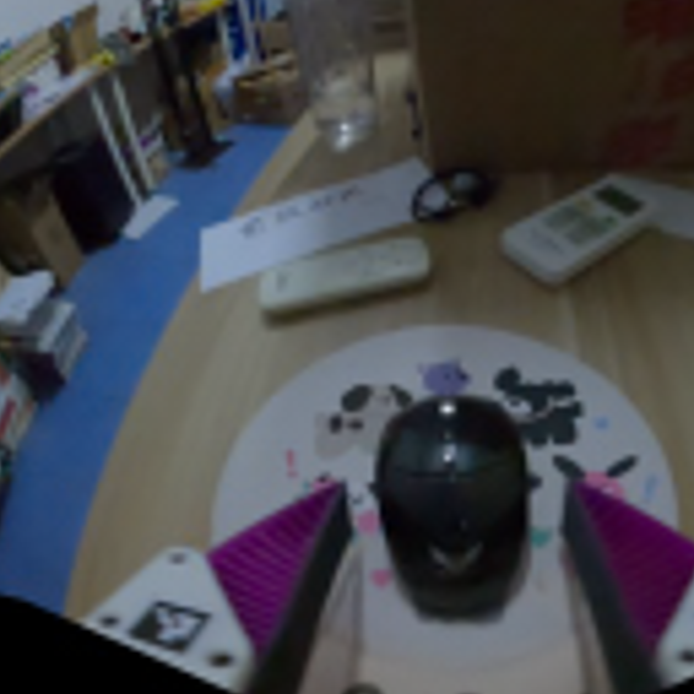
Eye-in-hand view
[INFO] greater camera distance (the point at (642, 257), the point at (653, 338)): The point at (642, 257)
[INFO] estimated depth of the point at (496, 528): 15.8 cm
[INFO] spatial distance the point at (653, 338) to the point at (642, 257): 8.0 cm
